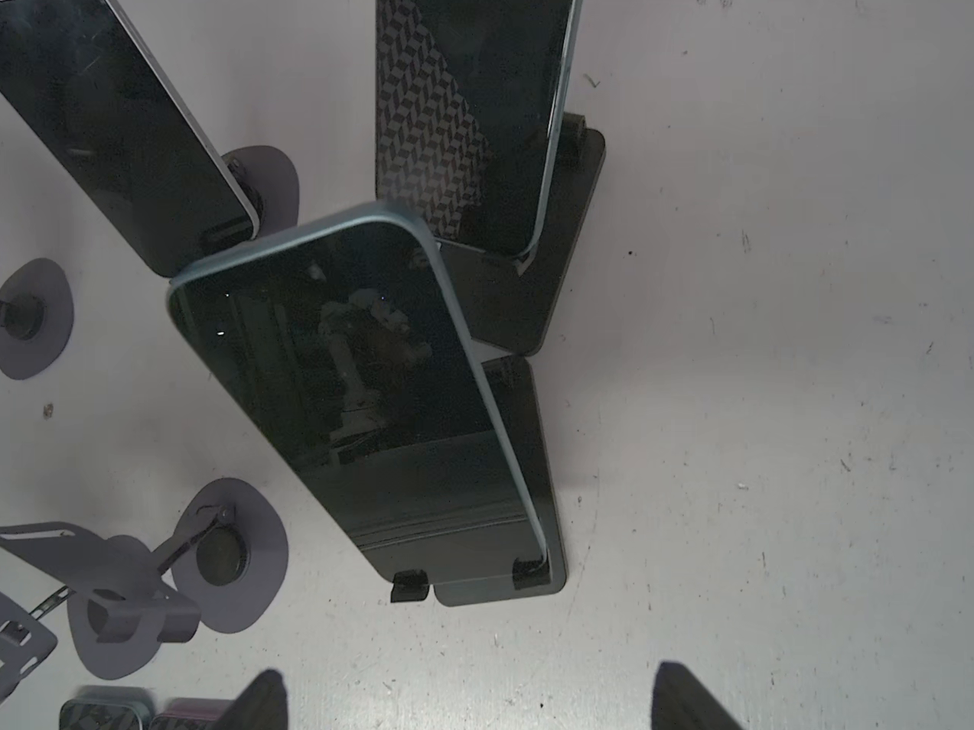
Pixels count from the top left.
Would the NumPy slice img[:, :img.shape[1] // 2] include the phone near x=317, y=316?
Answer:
yes
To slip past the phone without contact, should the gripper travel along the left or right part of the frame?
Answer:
right
